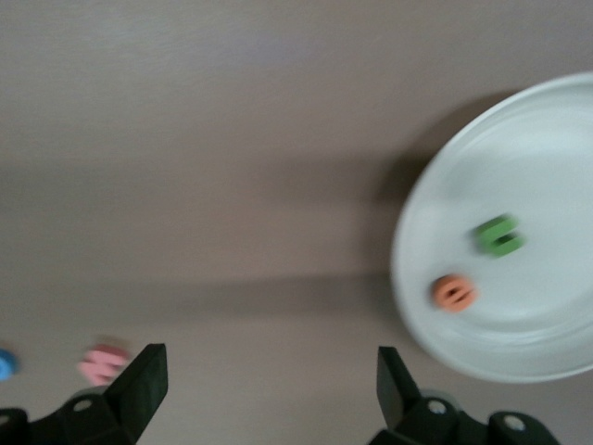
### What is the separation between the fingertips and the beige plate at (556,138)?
20.5 cm

